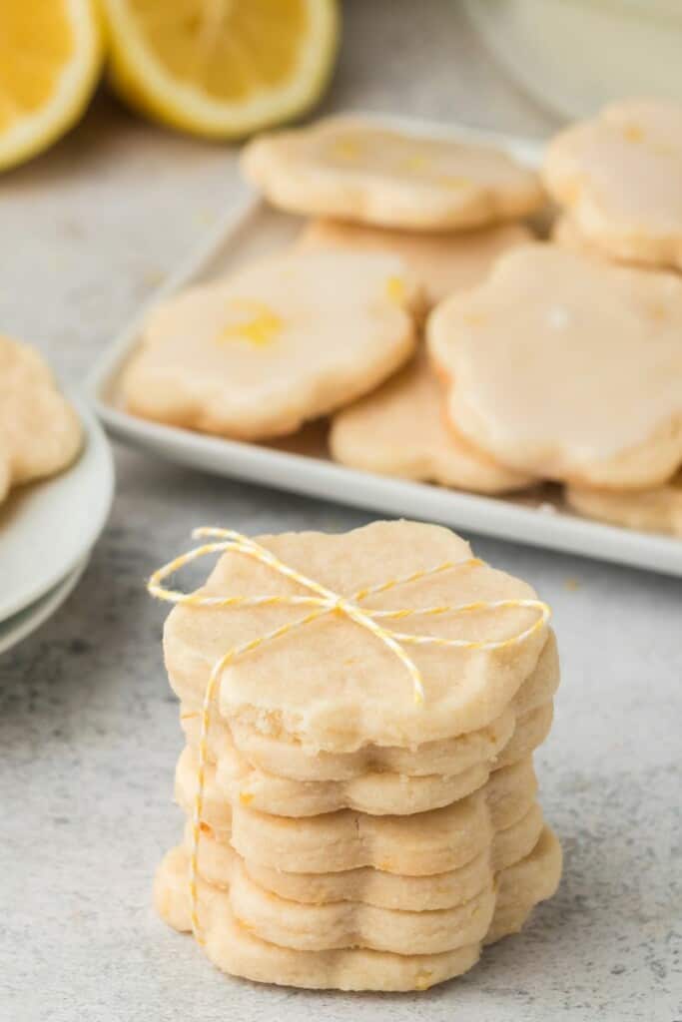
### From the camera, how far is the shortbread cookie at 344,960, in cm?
39.3 centimeters

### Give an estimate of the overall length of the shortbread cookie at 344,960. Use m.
0.064 meters

